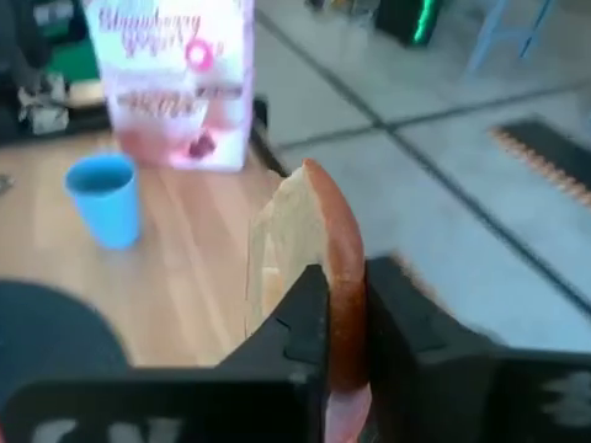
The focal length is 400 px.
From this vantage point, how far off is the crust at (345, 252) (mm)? Approximately 97 millimetres.
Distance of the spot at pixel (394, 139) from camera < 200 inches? Yes
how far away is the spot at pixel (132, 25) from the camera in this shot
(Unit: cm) Approximately 49.0 centimetres.
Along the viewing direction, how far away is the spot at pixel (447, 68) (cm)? Its depth is about 316.3 centimetres.
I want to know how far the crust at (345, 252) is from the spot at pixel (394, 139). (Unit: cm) That's roughly 238.0 centimetres.
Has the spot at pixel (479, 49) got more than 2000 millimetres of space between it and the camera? Yes
